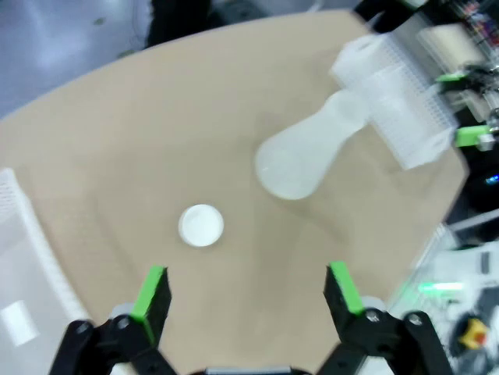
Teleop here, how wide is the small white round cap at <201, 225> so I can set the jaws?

5.8 centimetres

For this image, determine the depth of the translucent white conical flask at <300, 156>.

38.7 centimetres

